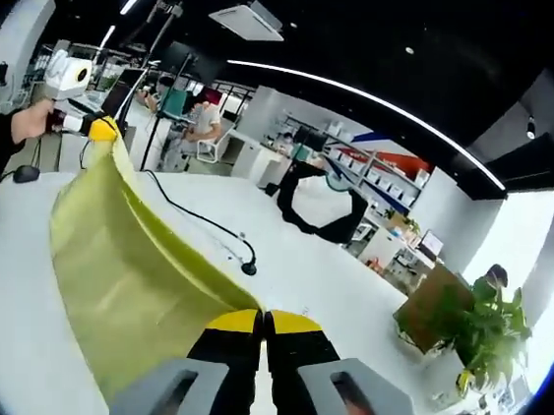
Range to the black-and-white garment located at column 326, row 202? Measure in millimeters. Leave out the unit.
1057
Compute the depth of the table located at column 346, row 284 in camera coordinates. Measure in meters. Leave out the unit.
0.642
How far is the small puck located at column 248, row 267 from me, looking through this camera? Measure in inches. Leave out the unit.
18.2
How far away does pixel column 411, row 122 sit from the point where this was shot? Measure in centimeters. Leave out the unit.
366.8
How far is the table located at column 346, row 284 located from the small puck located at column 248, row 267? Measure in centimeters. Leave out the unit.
37.4
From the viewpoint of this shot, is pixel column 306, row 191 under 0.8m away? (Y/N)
N.
